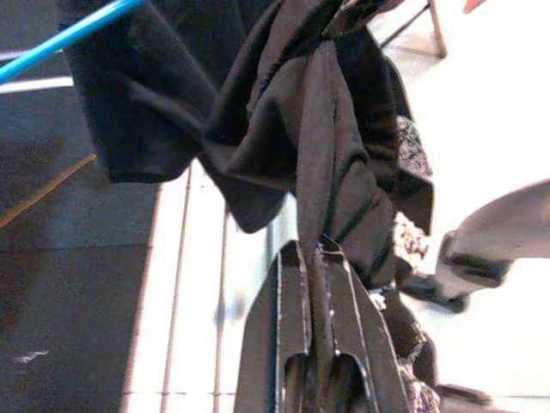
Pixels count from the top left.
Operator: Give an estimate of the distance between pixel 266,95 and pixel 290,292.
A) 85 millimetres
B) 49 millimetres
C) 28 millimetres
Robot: A) 85 millimetres
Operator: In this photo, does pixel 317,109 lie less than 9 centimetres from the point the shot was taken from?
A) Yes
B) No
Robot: B) No
